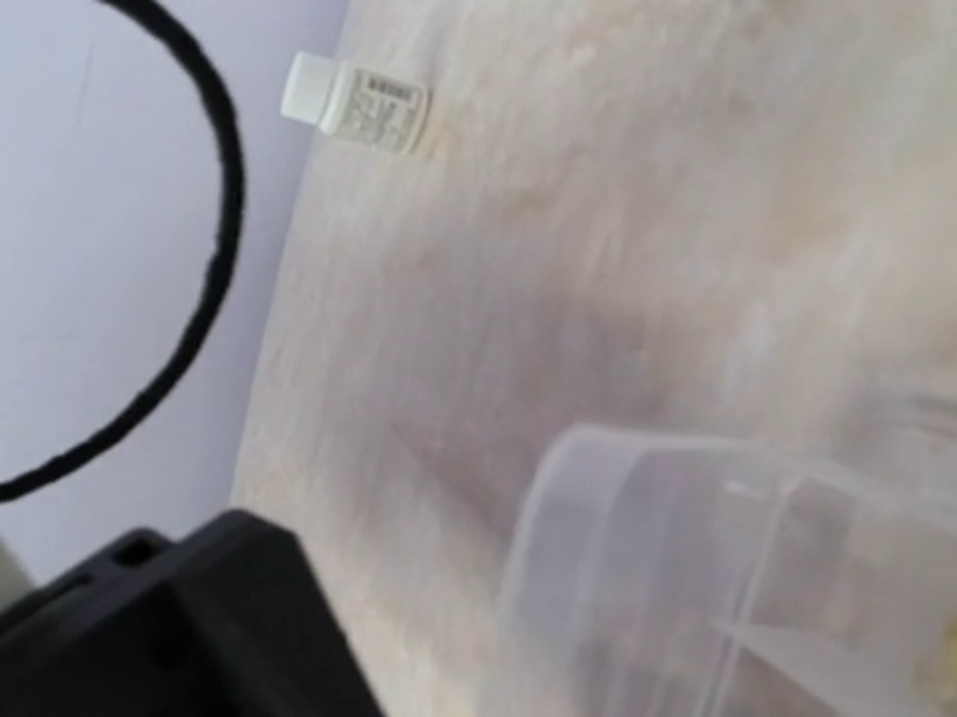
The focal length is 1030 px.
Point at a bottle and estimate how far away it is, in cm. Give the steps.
Location: (358, 104)
Endpoints: (288, 84), (423, 124)
Span in the image = sqrt((423 - 288)^2 + (124 - 84)^2) = 141 px
Physical span ≈ 6.0 cm
Distance = focal length * physical span / span in the image = 1030 * 6.0 / 141 = 43.8 cm
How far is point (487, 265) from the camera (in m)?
0.32
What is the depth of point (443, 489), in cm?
31.7
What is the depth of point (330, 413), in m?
0.48
